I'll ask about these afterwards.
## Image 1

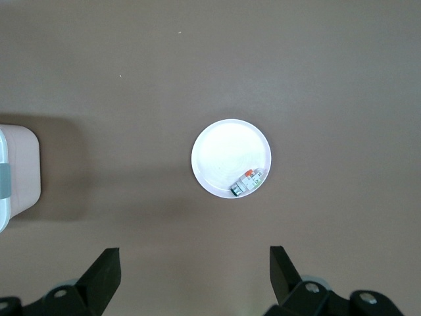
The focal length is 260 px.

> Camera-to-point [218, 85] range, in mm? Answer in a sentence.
I'd say 585mm.
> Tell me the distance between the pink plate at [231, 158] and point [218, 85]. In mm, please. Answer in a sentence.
It's about 172mm.
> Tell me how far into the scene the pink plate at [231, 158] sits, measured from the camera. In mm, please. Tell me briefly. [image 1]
601mm from the camera.
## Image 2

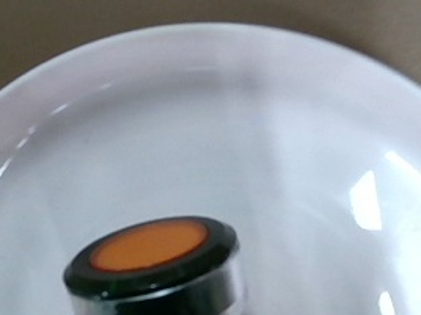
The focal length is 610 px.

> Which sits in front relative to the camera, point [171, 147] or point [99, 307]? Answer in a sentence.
That's point [99, 307].
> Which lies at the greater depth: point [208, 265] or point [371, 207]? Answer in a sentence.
Point [371, 207] is the more distant one.
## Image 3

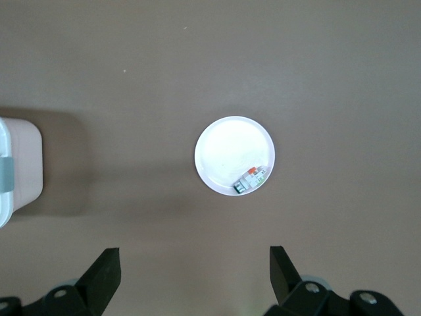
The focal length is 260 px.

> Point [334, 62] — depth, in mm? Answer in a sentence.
It's roughly 573mm from the lens.
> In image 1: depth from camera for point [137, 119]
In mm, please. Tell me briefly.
Around 595mm.
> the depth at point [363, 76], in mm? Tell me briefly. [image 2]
About 148mm from the camera.
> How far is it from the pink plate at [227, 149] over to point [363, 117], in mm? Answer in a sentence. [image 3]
I get 326mm.
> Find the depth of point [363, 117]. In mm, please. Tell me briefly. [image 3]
Somewhere near 588mm.
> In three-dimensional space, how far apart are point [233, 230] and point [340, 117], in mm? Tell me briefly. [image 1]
Best guess: 367mm.
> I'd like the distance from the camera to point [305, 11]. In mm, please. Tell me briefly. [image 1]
Around 564mm.
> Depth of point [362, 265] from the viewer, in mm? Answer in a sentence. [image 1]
It's 631mm away.
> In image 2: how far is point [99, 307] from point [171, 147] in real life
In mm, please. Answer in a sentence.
I'd say 61mm.
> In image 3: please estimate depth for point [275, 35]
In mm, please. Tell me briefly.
Estimated at 567mm.
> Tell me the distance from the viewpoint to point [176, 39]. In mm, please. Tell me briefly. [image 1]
Roughly 573mm.
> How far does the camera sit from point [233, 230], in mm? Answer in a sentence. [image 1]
Its depth is about 623mm.
